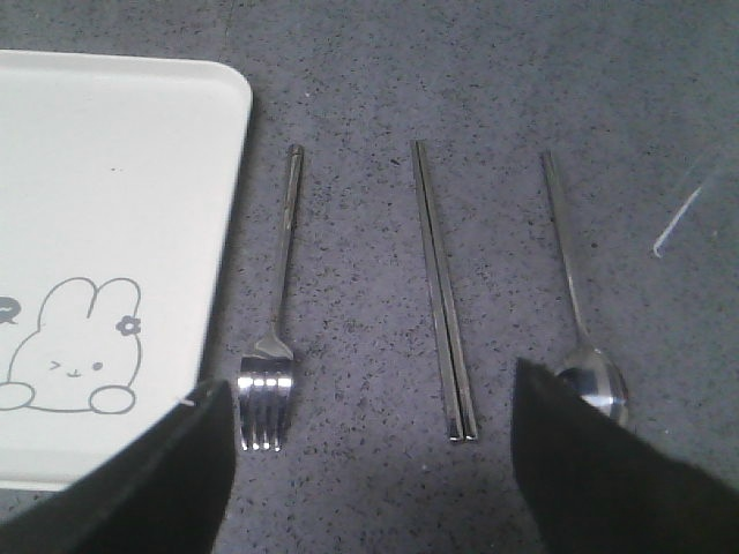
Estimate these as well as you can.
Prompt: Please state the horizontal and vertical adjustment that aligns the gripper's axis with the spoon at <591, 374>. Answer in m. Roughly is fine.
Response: 0.11 m to the right, 0.08 m down

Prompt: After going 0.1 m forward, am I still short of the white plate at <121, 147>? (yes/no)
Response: yes

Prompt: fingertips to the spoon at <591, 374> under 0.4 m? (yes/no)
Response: yes

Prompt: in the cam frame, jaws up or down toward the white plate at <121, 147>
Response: up

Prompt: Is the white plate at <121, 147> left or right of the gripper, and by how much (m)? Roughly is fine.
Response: 0.15 m to the left

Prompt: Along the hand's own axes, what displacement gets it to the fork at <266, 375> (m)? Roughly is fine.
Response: 0.05 m to the left, 0.07 m down, 0.14 m forward

